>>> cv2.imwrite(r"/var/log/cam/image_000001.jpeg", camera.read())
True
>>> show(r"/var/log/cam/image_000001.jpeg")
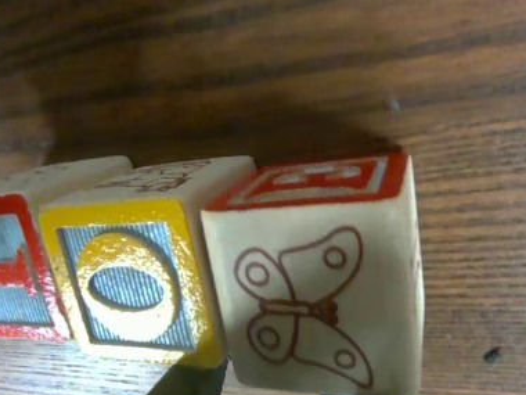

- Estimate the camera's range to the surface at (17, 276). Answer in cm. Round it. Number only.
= 8
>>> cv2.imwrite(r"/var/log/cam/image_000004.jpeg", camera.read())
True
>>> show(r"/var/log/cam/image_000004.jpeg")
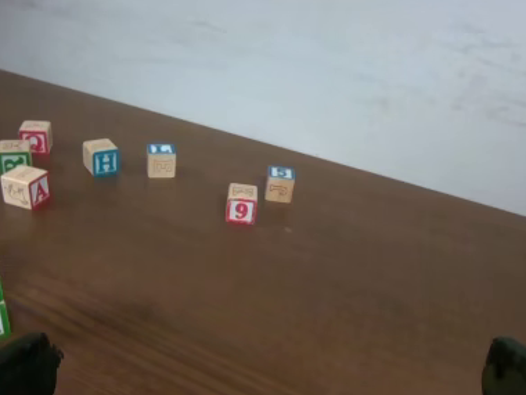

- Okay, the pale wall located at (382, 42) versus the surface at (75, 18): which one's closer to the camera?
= pale wall located at (382, 42)
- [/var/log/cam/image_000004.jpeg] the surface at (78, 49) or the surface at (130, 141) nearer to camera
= surface at (130, 141)
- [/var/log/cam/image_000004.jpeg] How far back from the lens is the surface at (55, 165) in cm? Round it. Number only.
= 52
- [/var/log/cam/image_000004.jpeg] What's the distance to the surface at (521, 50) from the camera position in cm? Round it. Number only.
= 50
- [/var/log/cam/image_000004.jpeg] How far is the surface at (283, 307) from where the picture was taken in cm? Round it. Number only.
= 37
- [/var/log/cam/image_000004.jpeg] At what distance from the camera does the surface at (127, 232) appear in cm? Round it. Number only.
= 43
